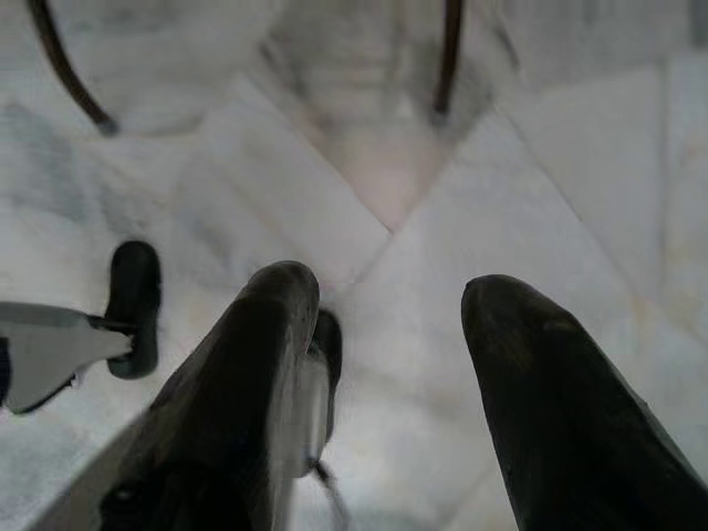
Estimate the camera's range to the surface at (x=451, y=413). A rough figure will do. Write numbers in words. Sixty-four centimetres.
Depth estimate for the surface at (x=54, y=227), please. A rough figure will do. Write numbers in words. Sixty-three centimetres.
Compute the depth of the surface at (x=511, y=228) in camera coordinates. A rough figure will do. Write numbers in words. Sixty-three centimetres.
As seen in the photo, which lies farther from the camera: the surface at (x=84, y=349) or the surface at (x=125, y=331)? The surface at (x=125, y=331).
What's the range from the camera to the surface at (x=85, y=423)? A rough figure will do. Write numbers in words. Sixty-five centimetres.
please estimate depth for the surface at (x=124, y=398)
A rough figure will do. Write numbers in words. Sixty-five centimetres.
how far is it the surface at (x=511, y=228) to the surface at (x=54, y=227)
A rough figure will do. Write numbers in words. Sixty-six centimetres.
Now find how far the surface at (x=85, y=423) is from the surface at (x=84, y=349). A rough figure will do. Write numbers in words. Twenty-four centimetres.
